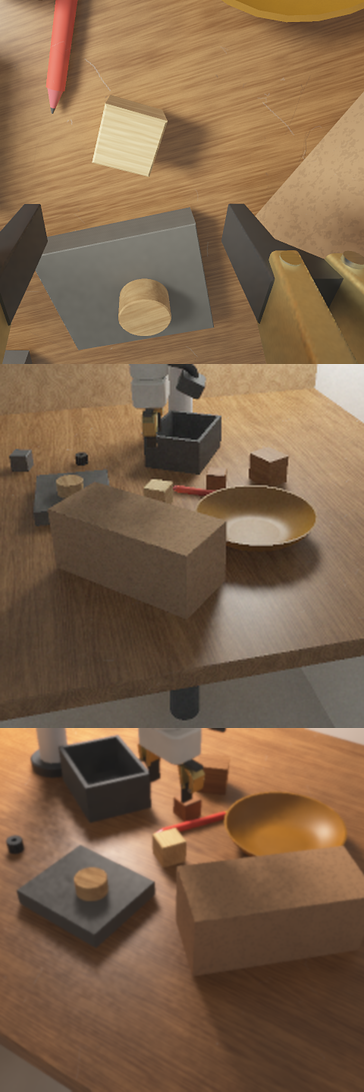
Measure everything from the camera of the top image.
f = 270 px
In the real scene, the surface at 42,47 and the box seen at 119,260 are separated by 17.0 cm, point to point.
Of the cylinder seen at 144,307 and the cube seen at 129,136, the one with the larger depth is the cylinder.
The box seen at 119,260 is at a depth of 21.9 cm.
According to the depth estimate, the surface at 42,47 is 16.6 cm from the camera.
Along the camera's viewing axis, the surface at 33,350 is 29.3 cm out.
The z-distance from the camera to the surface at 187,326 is 26.7 cm.
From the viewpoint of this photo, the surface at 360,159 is 19.2 cm away.
